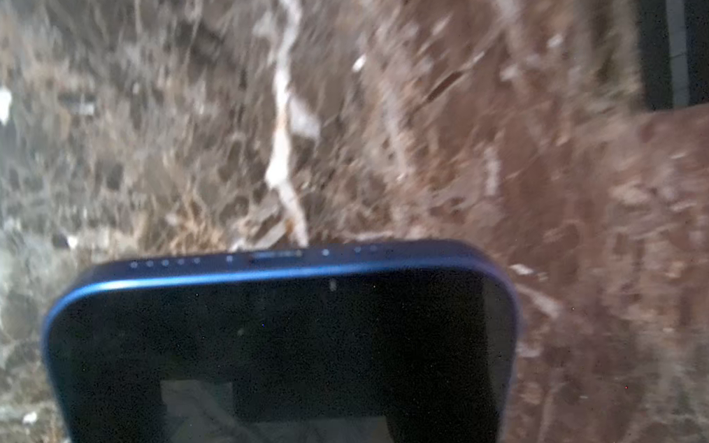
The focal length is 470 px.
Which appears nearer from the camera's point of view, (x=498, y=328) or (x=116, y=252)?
(x=498, y=328)

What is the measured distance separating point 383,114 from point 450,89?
25 millimetres

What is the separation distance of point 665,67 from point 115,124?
0.18 metres

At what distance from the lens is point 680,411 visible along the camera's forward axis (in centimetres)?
21.4

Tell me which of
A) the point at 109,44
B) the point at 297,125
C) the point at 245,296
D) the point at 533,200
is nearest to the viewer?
the point at 245,296

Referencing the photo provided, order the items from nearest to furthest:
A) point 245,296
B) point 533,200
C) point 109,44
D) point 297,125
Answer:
point 245,296
point 109,44
point 297,125
point 533,200

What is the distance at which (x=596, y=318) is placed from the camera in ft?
0.63

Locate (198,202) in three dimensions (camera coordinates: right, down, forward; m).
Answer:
(-0.047, -0.005, 0.135)

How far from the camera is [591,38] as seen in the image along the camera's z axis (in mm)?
182

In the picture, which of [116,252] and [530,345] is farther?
[530,345]

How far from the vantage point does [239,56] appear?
13.7 centimetres

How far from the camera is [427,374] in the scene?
0.07 m

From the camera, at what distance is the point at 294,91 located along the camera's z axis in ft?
0.47

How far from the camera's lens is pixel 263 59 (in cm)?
14.0

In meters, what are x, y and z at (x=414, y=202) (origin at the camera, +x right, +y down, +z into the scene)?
(0.019, -0.005, 0.161)

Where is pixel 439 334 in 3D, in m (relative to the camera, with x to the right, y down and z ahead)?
(0.012, 0.015, 0.069)

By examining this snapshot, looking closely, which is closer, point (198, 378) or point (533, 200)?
point (198, 378)

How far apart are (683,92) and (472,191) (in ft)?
0.24

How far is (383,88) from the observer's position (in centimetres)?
15.5

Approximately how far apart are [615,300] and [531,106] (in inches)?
3.12

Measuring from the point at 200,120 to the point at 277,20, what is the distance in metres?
0.04

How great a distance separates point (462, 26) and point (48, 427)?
173 millimetres

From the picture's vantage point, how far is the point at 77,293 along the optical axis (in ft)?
0.19
